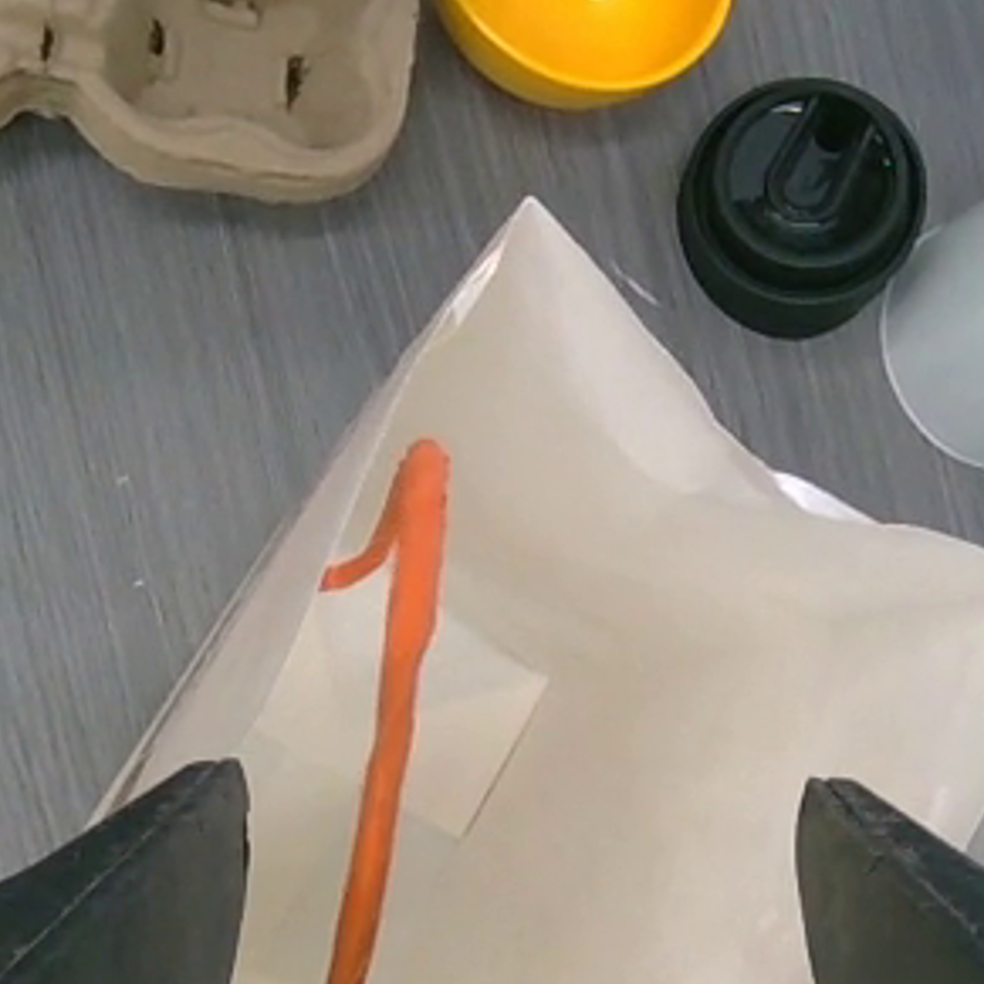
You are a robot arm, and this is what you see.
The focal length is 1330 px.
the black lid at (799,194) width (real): 9 centimetres
